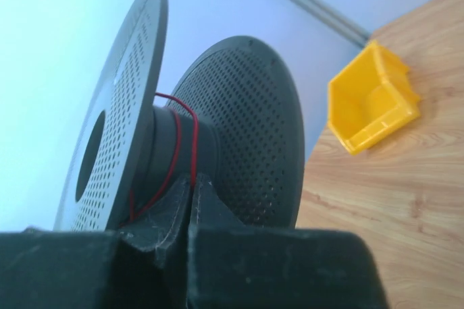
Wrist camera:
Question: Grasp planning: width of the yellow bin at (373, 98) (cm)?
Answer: 17.5

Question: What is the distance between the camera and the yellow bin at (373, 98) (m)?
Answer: 0.564

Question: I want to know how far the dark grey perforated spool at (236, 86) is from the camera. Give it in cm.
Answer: 16.3

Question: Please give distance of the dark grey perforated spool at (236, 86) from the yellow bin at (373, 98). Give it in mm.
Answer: 514

